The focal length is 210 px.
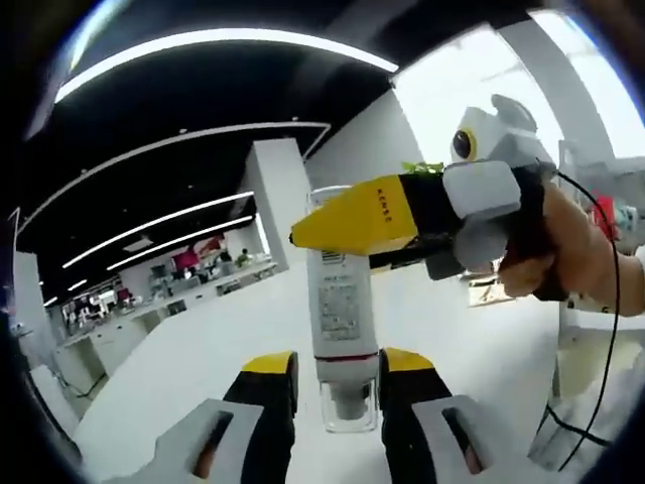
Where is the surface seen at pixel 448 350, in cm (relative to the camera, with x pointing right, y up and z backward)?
(10.4, -8.6, -15.7)

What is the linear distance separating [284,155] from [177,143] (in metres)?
1.611

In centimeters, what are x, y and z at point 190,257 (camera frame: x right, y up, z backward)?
(-314.1, -7.4, -394.8)

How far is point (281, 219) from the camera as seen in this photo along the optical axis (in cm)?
281.7

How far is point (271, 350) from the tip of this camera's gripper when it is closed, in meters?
0.187

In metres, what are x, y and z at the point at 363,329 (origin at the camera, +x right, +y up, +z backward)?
(0.012, -0.030, -0.082)

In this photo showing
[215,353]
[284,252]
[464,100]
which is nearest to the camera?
[215,353]

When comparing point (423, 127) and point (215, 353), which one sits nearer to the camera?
point (215, 353)

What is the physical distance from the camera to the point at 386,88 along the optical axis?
214.5cm

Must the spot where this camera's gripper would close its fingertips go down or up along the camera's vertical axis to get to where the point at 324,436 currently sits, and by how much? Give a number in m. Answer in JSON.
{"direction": "down", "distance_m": 0.076}

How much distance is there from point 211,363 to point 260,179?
295.0 centimetres

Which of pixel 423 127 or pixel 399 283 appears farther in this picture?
pixel 423 127

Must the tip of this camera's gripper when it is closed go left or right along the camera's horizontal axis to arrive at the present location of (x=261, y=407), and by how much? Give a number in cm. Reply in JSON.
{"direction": "left", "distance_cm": 2.2}

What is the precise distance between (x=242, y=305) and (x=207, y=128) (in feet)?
8.445

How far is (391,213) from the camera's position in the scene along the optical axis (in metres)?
0.070

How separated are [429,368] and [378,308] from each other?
240 millimetres

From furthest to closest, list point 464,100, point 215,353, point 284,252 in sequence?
point 284,252 → point 464,100 → point 215,353

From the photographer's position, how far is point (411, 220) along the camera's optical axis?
0.069m

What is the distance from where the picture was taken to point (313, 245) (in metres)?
0.075

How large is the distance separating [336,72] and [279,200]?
186.8 cm

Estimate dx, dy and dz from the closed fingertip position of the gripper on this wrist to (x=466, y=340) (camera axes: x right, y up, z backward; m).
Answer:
(0.126, -0.029, -0.034)

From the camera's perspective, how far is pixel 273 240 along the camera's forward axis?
297.7cm

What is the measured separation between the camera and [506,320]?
15.2 cm

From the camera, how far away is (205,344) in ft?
1.127

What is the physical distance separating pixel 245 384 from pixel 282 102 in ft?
9.576

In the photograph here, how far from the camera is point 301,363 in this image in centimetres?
21.8
